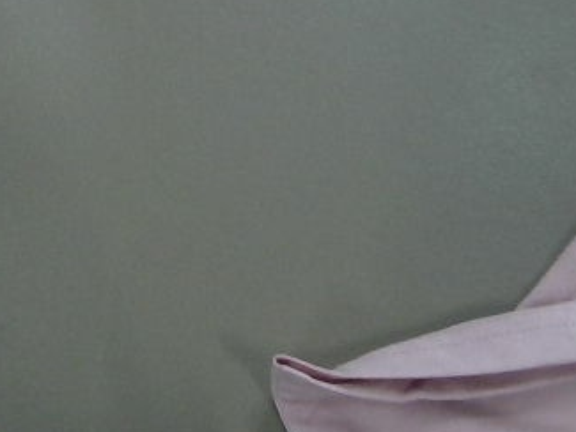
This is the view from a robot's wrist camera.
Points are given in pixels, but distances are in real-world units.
Please give distance of the point at x=55, y=259 from the point at x=268, y=0. approx 11.7 cm
What is the Euclidean distance between the point at x=4, y=62 and the point at x=64, y=119? About 3.3 cm apart.
Give the depth of the point at x=55, y=259 relative to the camera. Roughly 26.6 cm from the viewpoint.
